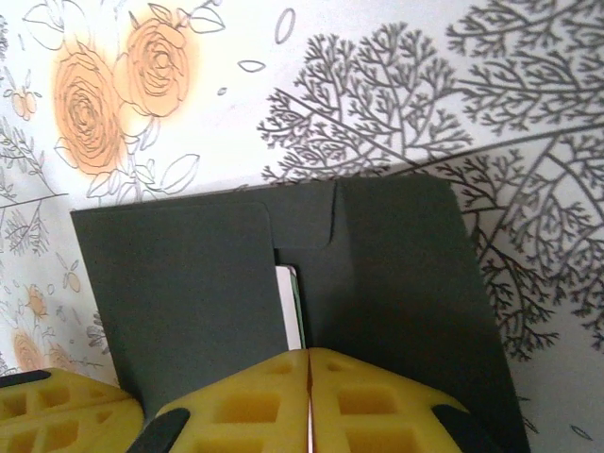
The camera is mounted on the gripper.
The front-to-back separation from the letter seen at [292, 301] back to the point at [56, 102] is 0.041 m.
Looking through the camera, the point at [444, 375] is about 0.079 m away.
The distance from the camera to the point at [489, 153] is 0.067 m.
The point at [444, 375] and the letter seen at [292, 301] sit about 0.039 m from each other.
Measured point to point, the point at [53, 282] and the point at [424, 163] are 0.179 m apart.
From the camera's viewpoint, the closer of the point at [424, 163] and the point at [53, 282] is the point at [424, 163].
